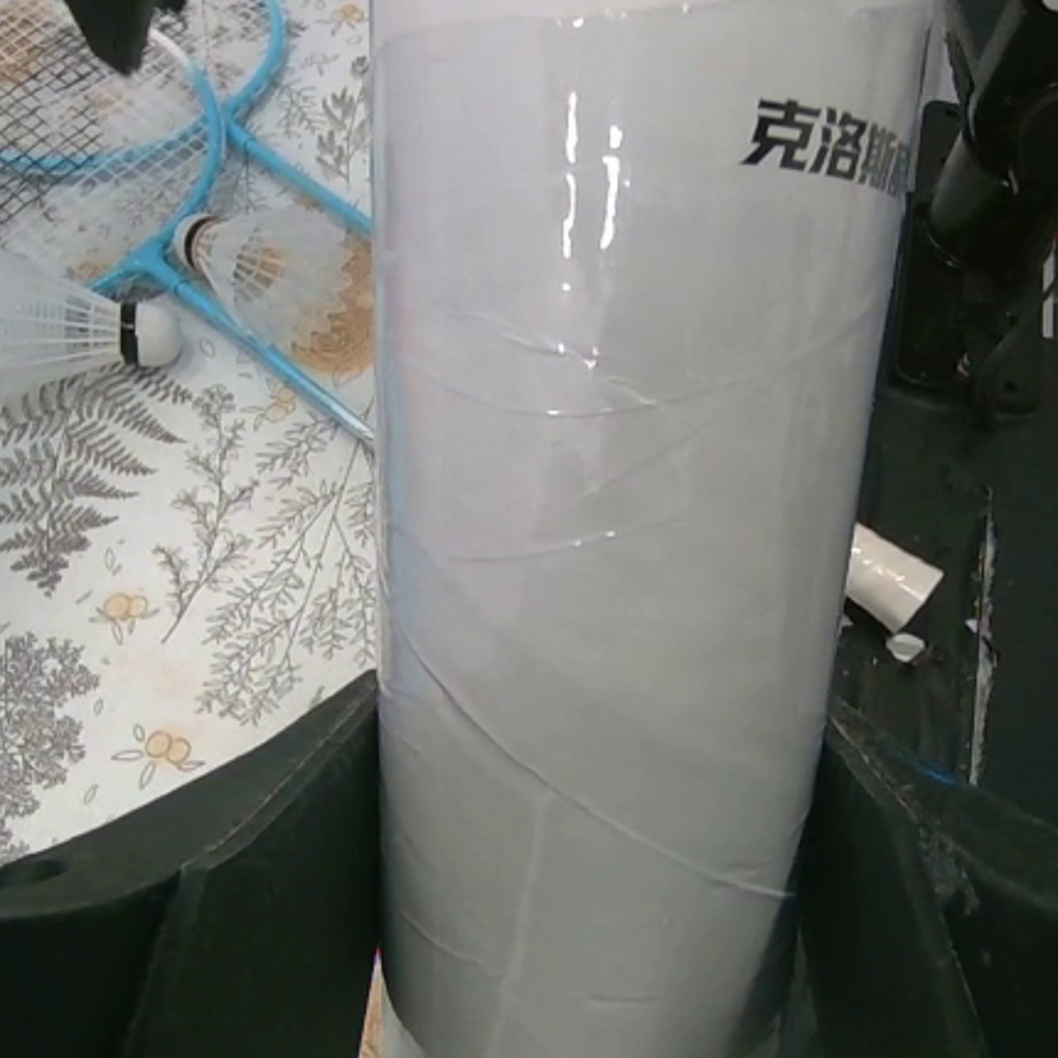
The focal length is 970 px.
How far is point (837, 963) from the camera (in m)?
0.113
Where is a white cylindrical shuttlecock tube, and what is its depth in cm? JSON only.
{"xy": [638, 212], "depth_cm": 8.3}
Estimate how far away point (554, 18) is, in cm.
8.0
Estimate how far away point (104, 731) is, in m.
0.353
